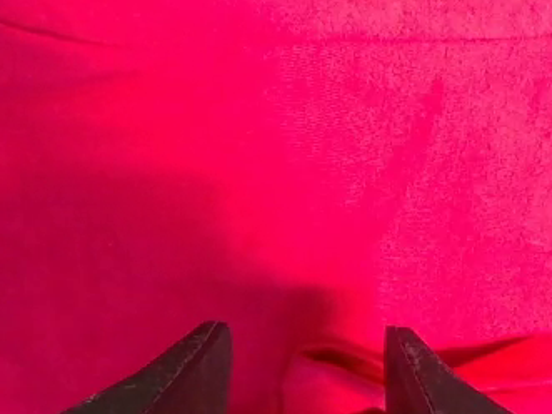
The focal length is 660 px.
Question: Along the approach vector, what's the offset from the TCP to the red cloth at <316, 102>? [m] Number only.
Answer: 0.041

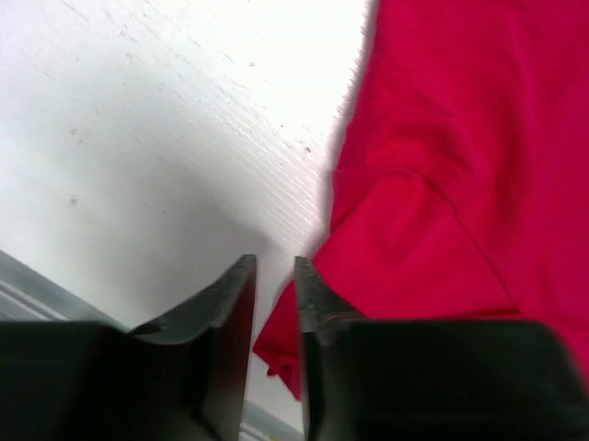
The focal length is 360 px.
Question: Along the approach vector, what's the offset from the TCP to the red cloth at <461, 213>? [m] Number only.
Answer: 0.038

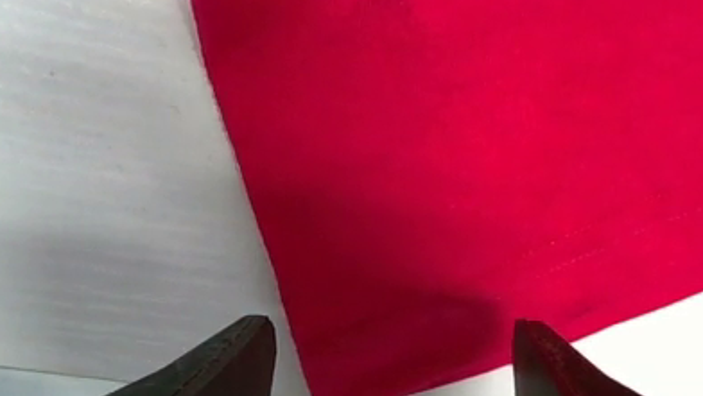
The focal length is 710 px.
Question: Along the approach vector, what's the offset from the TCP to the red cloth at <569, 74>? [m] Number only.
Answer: 0.041

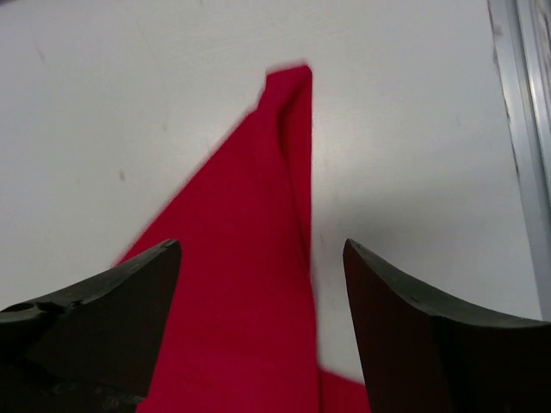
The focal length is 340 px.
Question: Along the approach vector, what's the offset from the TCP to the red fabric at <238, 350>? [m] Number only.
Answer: 0.033

